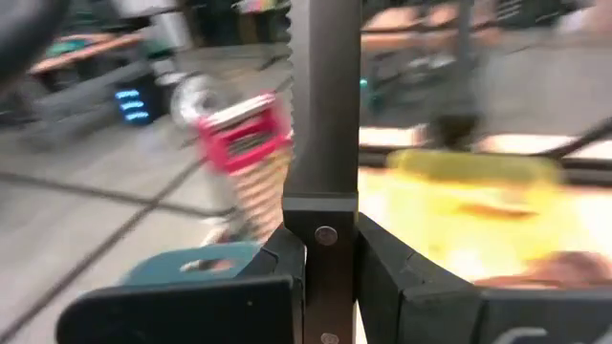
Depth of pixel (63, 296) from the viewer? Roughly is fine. 158 cm.
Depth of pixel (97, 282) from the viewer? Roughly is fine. 163 cm.
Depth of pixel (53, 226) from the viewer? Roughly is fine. 206 cm.
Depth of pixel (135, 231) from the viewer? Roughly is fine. 194 cm.
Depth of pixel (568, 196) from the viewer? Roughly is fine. 55 cm.
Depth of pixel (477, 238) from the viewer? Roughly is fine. 49 cm.
